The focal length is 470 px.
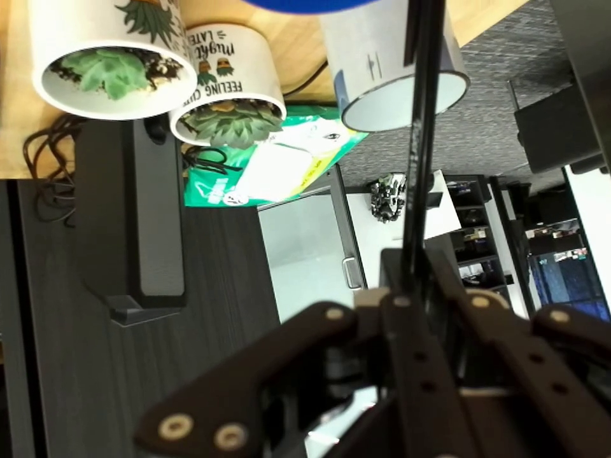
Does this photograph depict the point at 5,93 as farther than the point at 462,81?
Yes

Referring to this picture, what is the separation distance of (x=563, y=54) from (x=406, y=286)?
3408mm

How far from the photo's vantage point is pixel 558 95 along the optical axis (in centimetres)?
297.4

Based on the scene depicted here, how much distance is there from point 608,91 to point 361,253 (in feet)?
8.934

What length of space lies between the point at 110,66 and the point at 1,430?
0.917 meters

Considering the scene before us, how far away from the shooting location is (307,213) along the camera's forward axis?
4529 millimetres

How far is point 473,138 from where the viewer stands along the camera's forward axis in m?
4.170

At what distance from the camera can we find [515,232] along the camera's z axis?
5.358 metres

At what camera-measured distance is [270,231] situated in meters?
4.398

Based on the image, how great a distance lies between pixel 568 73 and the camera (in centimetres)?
321.3

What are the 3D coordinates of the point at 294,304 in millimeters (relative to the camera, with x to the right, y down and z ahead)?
(-98, 685, 4247)

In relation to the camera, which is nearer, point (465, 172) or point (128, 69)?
point (128, 69)

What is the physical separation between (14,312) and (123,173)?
53.2 cm

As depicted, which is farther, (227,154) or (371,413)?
(227,154)

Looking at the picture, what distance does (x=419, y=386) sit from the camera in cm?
8.6

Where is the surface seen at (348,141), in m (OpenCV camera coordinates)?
(0.047, -0.094, 0.501)

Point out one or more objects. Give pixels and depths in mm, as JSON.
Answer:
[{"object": "slim black pen", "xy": [423, 127], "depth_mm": 142}]

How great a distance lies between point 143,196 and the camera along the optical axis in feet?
0.992
